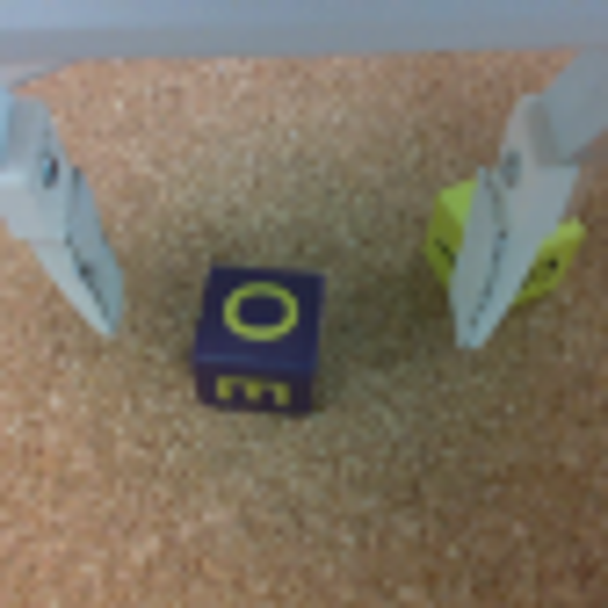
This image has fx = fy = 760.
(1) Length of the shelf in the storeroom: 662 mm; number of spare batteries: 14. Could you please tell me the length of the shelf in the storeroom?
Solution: The shelf in the storeroom is 662 mm long.
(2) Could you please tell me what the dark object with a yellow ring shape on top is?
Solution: A purple block
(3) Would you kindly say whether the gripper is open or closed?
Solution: The gripper is open.
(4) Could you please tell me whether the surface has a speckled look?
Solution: Yes, the surface looks speckled.
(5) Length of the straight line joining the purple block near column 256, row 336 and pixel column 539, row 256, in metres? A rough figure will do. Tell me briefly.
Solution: It's about 0.10 meters.
